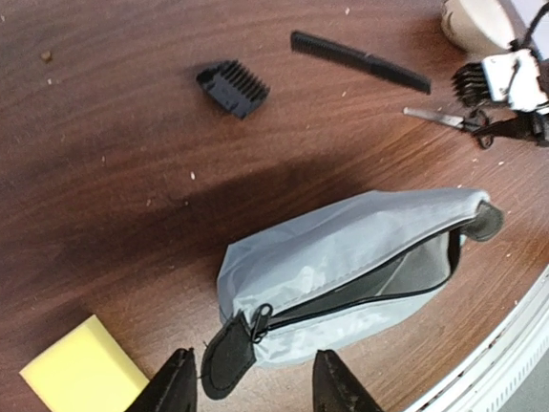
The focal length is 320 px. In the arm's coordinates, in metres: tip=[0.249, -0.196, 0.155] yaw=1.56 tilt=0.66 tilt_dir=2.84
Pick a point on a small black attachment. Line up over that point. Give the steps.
Small black attachment: pixel (240, 93)
Going straight down, the gripper lands at: (237, 340)
Error right in the picture ≈ 0.015 m
Error up in the picture ≈ 0.166 m
Picture right, in the arm's axes = (cos(yaw), sin(yaw)) = (cos(1.56), sin(1.56)) = (0.011, 1.000)
Picture up, in the arm's axes = (-sin(yaw), cos(yaw)) = (-1.000, 0.011)
Move = error right × picture right + error up × picture up = 0.015 × (0.011, 1.000) + 0.166 × (-1.000, 0.011) = (-0.166, 0.017) m
Goal = tip + move = (0.249, -0.196) + (-0.166, 0.017) = (0.083, -0.179) m
Distance to move = √((-0.166)² + 0.017²) = 0.167 m
Lined up to begin with (within 0.02 m)? 0.167 ≥ 0.02, so no
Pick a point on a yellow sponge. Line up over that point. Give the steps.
Yellow sponge: pixel (83, 376)
Going straight down, the gripper lands at: (237, 340)
Error right in the picture ≈ -0.092 m
Error up in the picture ≈ -0.049 m
Picture right, in the arm's axes = (cos(yaw), sin(yaw)) = (cos(1.56), sin(1.56)) = (0.011, 1.000)
Picture up, in the arm's axes = (-sin(yaw), cos(yaw)) = (-1.000, 0.011)
Move = error right × picture right + error up × picture up = -0.092 × (0.011, 1.000) + (-0.049) × (-1.000, 0.011) = (0.048, -0.093) m
Goal = tip + move = (0.249, -0.196) + (0.048, -0.093) = (0.297, -0.289) m
Distance to move = √(0.048² + (-0.093)²) = 0.105 m
Lined up to begin with (within 0.02 m)? 0.105 ≥ 0.02, so no
